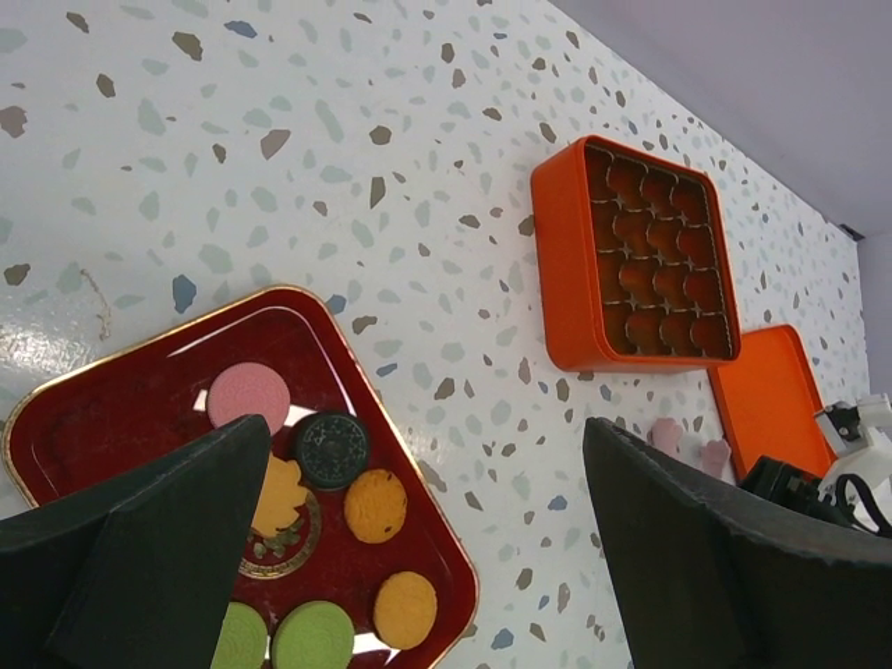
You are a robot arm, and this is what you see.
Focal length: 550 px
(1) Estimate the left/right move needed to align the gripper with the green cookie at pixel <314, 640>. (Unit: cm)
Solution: 6.8 centimetres left
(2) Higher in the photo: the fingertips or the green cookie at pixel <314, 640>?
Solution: The fingertips
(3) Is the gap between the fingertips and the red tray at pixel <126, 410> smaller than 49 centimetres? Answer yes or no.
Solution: Yes
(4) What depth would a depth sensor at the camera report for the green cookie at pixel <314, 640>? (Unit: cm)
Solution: 29.2 centimetres
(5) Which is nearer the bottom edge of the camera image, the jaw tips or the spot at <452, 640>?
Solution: The spot at <452, 640>
